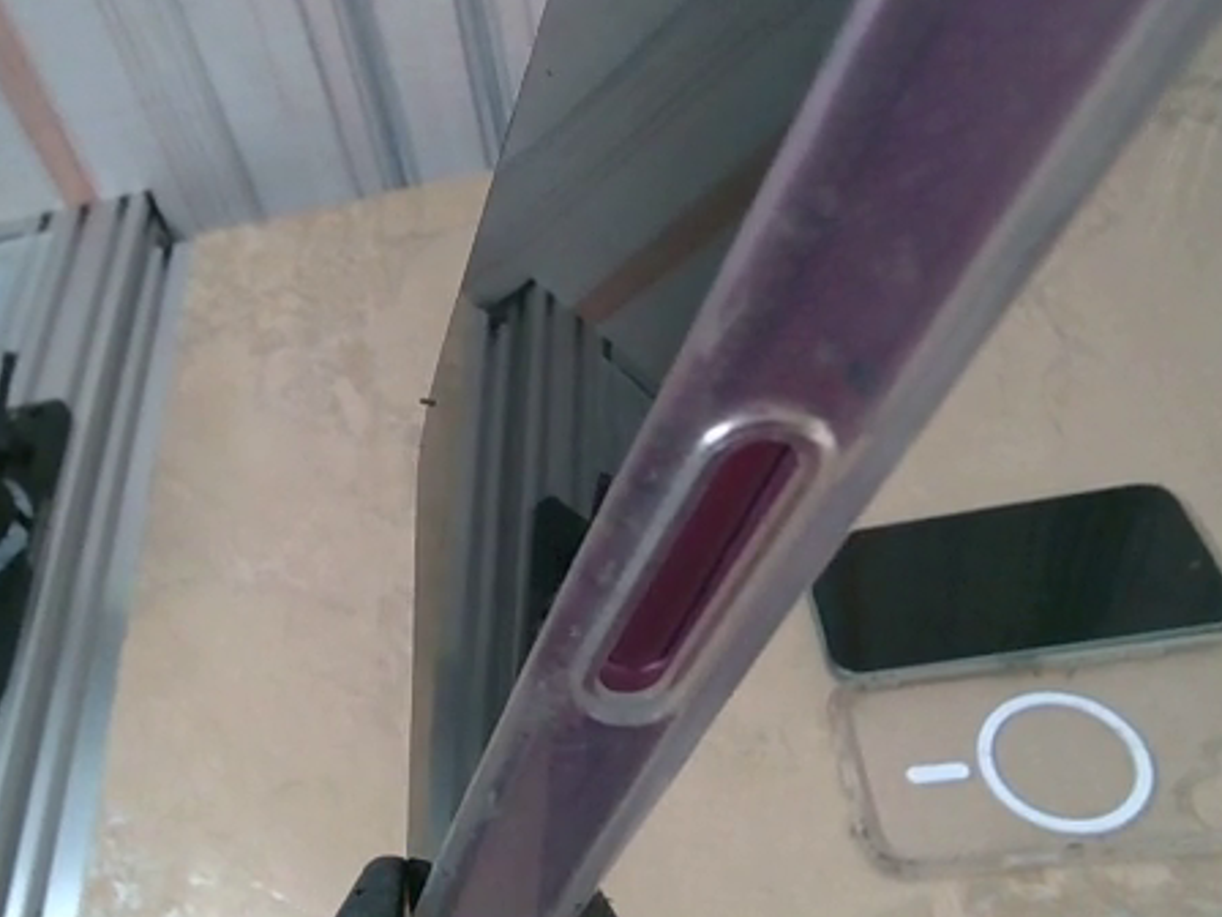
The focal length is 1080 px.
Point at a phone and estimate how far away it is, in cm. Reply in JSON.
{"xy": [1111, 566], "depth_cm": 41.0}
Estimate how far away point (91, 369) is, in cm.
63.7
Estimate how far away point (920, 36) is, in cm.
4.7
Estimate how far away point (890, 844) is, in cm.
37.0
